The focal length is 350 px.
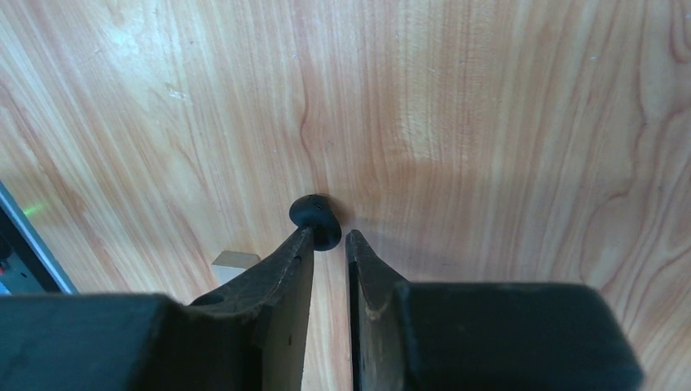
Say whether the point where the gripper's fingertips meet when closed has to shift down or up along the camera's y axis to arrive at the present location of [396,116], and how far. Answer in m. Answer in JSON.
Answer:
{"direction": "up", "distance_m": 0.045}

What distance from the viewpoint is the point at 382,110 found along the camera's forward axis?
124 mm

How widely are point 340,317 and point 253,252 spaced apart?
0.06 meters

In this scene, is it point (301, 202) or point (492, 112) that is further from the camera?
point (301, 202)

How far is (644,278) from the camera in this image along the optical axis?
0.12m

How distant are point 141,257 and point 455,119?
0.22 meters

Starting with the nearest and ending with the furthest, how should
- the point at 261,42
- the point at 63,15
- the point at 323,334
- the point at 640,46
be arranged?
1. the point at 640,46
2. the point at 261,42
3. the point at 63,15
4. the point at 323,334

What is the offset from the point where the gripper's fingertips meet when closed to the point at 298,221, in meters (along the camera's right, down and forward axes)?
(-0.013, -0.006, 0.005)

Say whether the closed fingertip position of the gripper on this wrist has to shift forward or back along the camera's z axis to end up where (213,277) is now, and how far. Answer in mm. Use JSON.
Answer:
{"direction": "forward", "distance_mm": 69}

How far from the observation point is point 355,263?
0.10m

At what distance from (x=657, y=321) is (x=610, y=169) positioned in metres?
0.07

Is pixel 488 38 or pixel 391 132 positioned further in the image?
pixel 391 132

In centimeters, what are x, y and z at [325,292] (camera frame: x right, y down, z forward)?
(-0.9, 5.3, 18.8)

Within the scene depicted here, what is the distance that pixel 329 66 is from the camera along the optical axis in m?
0.12

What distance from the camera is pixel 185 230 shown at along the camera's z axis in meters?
0.20

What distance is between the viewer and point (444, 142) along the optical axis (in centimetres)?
12.2

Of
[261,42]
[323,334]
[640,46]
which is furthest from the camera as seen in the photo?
[323,334]

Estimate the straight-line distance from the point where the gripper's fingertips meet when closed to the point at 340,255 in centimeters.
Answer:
2.4

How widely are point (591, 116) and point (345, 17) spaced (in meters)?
0.08

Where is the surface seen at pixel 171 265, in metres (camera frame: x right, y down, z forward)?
(-0.112, 0.047, 0.228)

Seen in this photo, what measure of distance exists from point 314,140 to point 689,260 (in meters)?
0.14

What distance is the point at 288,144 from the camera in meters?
0.15

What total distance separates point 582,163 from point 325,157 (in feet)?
0.29

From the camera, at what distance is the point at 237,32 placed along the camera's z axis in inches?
4.99

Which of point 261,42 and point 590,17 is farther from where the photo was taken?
point 261,42

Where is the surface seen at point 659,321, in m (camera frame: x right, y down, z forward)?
(0.118, 0.048, 0.129)

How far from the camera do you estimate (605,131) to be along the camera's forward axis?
0.10m
